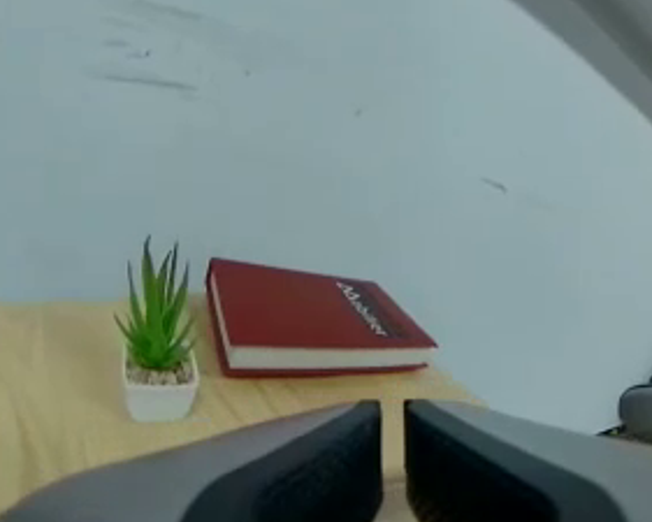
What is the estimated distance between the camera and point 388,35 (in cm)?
46.3

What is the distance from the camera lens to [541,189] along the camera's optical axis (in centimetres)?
64.0

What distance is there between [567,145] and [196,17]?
736 millimetres

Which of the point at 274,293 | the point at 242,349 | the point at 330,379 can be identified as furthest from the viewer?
the point at 274,293

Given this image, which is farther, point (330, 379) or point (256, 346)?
point (330, 379)

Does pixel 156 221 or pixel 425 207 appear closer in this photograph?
pixel 156 221

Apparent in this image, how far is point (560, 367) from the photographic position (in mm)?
922

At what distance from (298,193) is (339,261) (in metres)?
0.137

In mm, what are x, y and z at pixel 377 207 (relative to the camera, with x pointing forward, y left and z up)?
(573, -84, 89)

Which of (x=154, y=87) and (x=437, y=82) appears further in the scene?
(x=437, y=82)

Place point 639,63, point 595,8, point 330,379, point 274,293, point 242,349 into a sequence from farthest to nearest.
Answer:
point 639,63 > point 595,8 > point 274,293 > point 330,379 > point 242,349

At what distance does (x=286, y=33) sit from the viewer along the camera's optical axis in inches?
17.24

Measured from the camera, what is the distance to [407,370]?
1.335 feet

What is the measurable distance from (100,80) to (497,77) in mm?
635

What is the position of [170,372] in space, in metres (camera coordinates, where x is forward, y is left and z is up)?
(0.245, 0.112, -0.080)

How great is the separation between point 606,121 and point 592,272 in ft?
1.352

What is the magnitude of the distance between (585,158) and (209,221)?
2.585 feet

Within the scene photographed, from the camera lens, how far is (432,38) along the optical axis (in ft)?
1.557

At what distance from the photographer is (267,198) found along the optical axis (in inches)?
20.74

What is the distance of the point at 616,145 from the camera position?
641mm

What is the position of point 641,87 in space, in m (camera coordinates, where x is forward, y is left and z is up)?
(0.591, -0.780, 0.425)

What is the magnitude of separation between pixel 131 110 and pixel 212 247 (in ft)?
0.751

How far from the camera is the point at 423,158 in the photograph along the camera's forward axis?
21.92 inches
